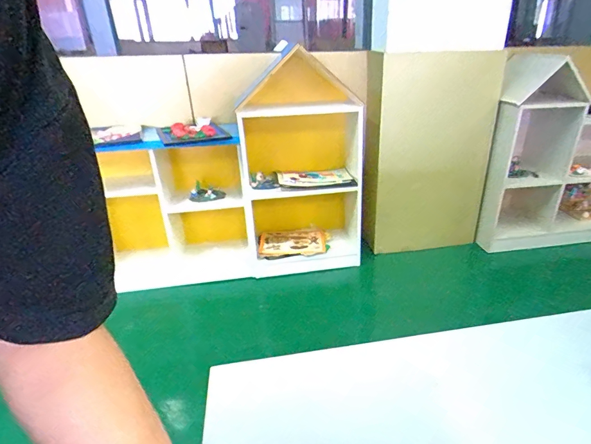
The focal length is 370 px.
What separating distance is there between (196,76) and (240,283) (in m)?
1.17

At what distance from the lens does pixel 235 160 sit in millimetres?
2072

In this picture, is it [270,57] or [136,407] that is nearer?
[136,407]

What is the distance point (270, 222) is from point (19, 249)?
227.6 centimetres

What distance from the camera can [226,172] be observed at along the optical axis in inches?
83.45

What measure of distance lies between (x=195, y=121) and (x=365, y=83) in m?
0.98

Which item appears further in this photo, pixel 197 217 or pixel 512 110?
pixel 197 217

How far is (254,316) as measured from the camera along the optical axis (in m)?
2.00

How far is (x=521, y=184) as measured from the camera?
7.249ft

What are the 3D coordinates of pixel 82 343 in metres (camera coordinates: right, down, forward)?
(-0.159, 0.091, 0.296)

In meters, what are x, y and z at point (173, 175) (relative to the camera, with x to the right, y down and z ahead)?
(-0.661, -0.250, 2.103)

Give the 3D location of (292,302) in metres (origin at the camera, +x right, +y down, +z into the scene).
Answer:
(-0.012, 0.430, 2.022)

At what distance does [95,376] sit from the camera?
28.9 centimetres

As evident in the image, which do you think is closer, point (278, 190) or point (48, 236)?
point (48, 236)

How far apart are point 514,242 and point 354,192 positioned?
1.20 m

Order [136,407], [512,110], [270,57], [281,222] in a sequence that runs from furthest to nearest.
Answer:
[281,222] > [270,57] > [512,110] > [136,407]

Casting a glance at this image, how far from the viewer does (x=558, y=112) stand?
2158 mm

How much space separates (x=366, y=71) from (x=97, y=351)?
6.796ft

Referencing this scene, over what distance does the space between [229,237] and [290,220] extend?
0.45 m

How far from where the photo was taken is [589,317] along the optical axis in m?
0.57

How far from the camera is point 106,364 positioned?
0.30 metres

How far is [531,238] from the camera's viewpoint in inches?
92.72

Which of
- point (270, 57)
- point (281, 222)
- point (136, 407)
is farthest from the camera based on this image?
point (281, 222)
